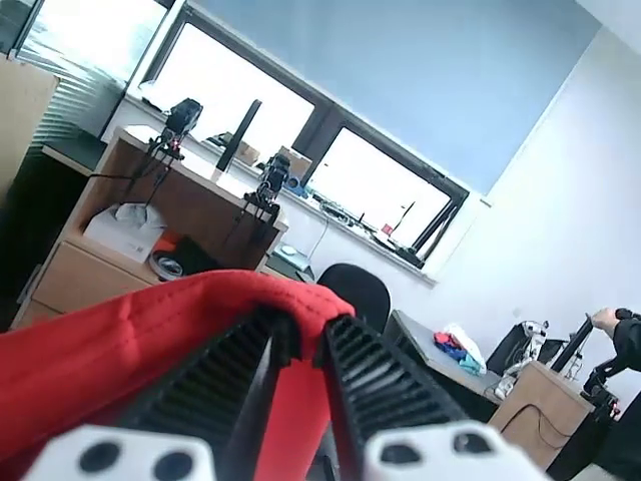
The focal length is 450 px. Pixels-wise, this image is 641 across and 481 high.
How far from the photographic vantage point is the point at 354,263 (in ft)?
8.04

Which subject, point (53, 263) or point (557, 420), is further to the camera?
point (557, 420)

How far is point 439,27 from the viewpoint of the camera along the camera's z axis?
224.6cm

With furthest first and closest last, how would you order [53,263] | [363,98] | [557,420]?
[363,98], [557,420], [53,263]

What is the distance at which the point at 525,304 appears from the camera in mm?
2586

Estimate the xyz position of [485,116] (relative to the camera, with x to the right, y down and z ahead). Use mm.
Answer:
(882, -609, 2364)

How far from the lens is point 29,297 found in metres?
1.36

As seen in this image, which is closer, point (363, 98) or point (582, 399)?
point (582, 399)

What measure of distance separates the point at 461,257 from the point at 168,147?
5.816ft

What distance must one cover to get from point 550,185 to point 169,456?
274.3 centimetres

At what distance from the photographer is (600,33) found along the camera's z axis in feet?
7.65

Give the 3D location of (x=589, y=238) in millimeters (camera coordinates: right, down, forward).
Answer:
(1529, 25, 2546)

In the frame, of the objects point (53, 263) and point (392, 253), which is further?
point (392, 253)

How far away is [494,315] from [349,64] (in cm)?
158.0

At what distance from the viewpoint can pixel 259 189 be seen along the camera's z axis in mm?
1360

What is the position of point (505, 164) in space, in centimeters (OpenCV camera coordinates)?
(101.2, -37.0, 242.8)

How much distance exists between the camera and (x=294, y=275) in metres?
1.98

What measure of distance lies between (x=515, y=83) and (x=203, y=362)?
2.60 meters

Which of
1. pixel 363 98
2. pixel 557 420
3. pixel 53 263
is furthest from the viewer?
pixel 363 98

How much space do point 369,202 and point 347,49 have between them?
0.79 meters

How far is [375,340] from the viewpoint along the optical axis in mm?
112

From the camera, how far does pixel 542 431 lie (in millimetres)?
1653

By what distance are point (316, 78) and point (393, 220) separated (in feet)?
2.83
